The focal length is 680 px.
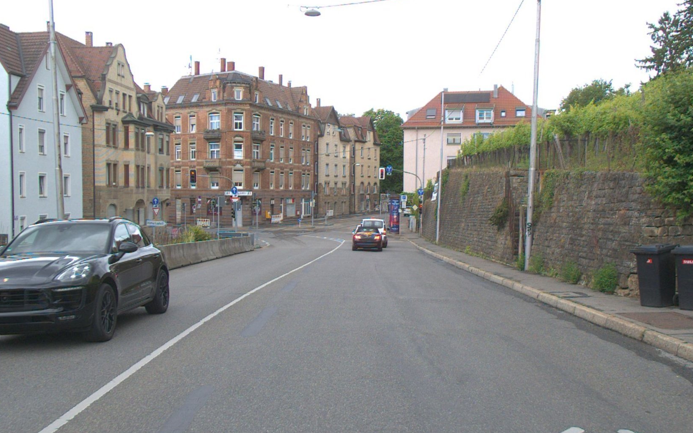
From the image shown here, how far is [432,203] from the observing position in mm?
60205

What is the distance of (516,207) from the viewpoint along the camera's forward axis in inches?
926

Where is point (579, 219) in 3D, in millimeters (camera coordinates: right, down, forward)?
(5984, 84, 17601)

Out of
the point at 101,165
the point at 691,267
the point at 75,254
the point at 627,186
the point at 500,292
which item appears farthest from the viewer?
the point at 101,165

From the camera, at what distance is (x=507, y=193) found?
26.5m

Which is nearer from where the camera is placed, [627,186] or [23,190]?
[627,186]

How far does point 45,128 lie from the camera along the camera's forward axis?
4767 cm

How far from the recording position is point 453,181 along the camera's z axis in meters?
48.0

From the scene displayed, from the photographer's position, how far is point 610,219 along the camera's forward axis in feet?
51.0

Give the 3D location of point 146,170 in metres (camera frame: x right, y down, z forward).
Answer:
(-18.88, -4.11, 64.67)

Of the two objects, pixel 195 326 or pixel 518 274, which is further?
pixel 518 274

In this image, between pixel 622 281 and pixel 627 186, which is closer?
pixel 622 281

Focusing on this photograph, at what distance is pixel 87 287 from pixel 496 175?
76.9 ft

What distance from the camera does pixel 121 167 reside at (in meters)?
60.8

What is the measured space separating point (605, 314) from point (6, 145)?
136 feet

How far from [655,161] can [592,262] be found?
11.0 feet

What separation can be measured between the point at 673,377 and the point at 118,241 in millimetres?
8286

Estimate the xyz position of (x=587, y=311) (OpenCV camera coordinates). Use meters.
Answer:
(4.29, 1.61, 12.22)

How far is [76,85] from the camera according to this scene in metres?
51.2

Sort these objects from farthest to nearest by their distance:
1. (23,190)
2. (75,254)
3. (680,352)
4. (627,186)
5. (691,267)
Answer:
(23,190) > (627,186) > (691,267) > (75,254) > (680,352)

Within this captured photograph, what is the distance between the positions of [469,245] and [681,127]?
2141 cm

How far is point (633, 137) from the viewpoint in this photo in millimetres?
15016

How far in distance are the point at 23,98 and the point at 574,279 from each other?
39.7 m
